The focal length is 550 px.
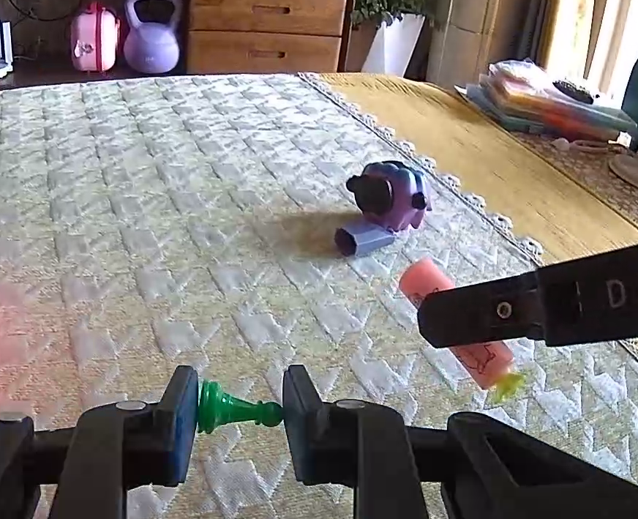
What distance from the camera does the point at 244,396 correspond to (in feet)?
0.803

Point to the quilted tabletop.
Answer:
[135,200]

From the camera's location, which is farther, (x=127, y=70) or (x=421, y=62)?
(x=421, y=62)

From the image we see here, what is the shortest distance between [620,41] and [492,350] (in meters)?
1.920

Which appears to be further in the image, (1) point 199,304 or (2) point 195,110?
(2) point 195,110

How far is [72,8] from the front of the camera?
1.616 m

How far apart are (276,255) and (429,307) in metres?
0.174

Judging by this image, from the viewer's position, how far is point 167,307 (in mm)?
285

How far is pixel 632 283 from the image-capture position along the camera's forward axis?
98 mm

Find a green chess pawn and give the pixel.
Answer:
[238, 408]

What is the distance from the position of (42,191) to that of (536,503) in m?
0.383

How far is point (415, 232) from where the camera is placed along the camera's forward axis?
0.391 meters

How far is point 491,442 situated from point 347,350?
19.0cm

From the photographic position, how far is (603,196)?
1.718 ft

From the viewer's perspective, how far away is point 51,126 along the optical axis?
0.451 metres

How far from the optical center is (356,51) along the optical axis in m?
1.736

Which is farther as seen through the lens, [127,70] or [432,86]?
[127,70]

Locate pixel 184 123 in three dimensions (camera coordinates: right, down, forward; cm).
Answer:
(-12.3, -12.7, 48.9)

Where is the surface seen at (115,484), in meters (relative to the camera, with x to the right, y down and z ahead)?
(-0.029, 0.034, 0.072)
